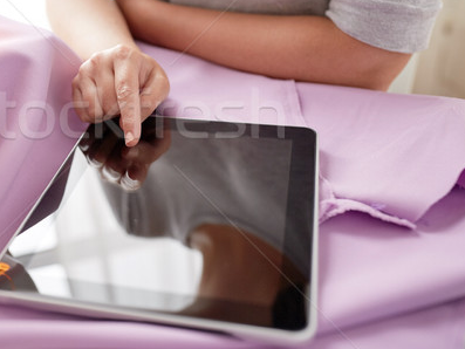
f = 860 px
1. Can the hand, opened 30 cm, get around the tablet pc? Return a boolean.
true
2. Give an estimate of the overall length of the tablet pc.
~24.0 cm
3. What's the range from the camera to the tablet pc?
~65.3 cm
